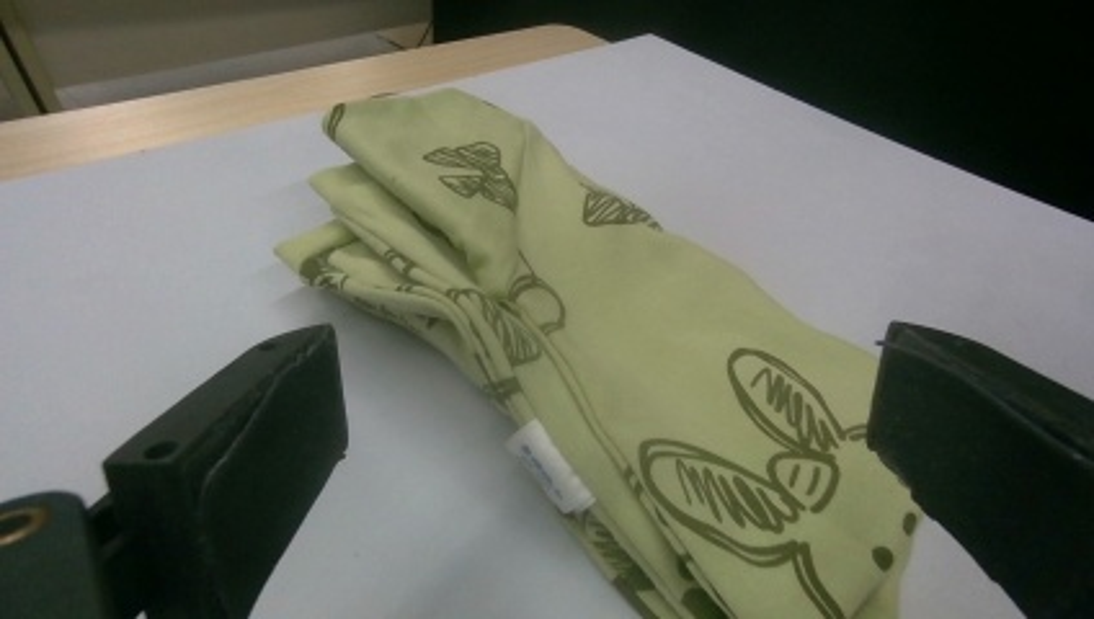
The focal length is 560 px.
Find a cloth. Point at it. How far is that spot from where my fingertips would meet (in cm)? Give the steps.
Where the fingertips would meet: pixel (594, 347), depth ≈ 11.4 cm
Cloth: pixel (620, 321), depth ≈ 19.0 cm
Ahead = object depth − fingertip depth = 19.0 − 11.4 = 7.6 cm
Right of the fingertips ≈ 1.5 cm
Down from the fingertips ≈ -0.4 cm
Distance = √(ahead² + right² + down²) = √(7.6² + 1.5² + (-0.4)²) = 7.8 cm
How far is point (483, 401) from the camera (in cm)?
18.7
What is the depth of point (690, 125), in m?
0.359
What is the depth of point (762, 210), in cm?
29.9
